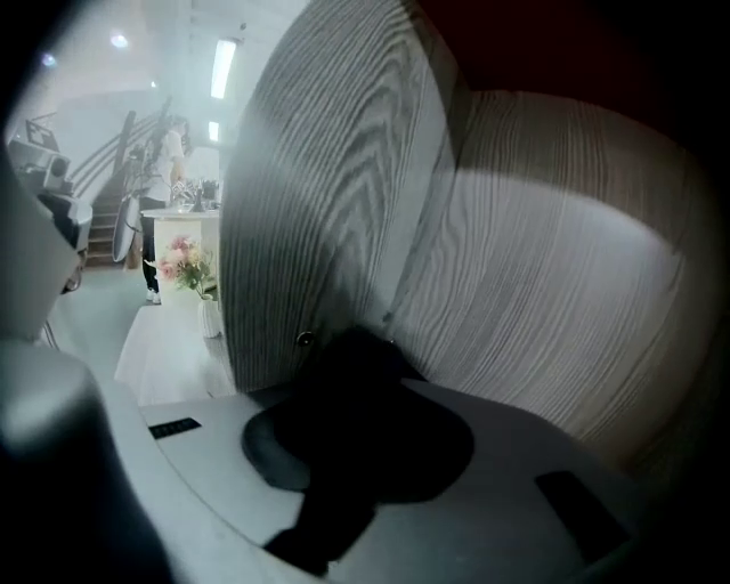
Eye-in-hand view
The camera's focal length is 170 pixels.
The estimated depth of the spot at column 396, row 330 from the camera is fifteen centimetres.
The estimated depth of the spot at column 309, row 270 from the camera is six centimetres.
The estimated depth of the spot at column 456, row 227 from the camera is twelve centimetres.
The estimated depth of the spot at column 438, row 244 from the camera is thirteen centimetres.
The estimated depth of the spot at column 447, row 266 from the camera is twelve centimetres.
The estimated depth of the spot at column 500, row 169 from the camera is nine centimetres.
